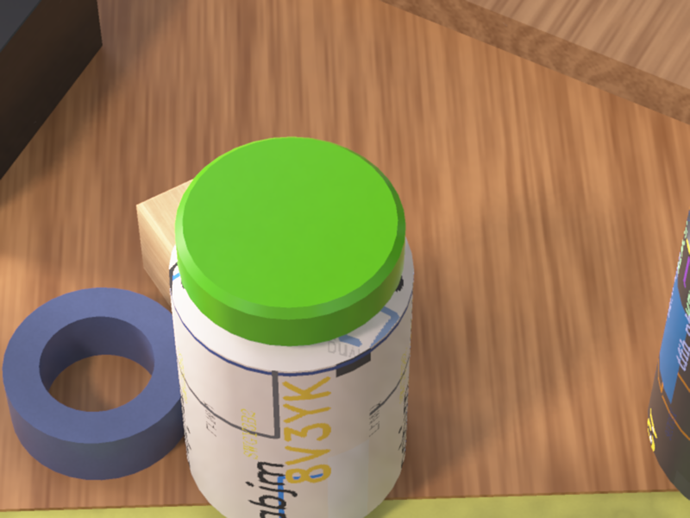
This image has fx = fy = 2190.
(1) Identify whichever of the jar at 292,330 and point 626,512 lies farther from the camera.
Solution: point 626,512
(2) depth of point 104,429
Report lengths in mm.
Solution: 594
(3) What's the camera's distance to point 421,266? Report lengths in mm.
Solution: 651
